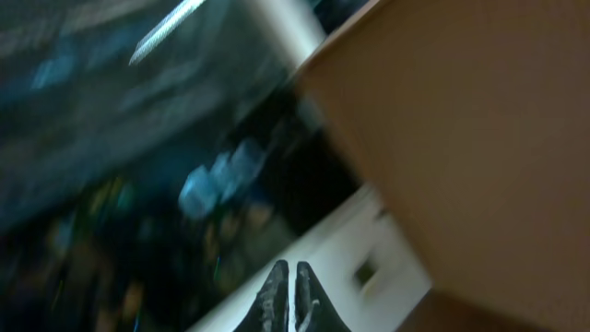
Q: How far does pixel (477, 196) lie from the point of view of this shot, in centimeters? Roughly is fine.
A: It's roughly 59 centimeters from the lens.
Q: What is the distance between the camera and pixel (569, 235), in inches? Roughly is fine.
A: Approximately 20 inches.
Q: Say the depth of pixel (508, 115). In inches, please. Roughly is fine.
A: Roughly 18 inches.
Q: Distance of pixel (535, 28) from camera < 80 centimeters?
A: yes
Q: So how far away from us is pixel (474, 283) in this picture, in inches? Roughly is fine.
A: Maybe 30 inches.
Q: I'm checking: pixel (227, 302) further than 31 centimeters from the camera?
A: yes
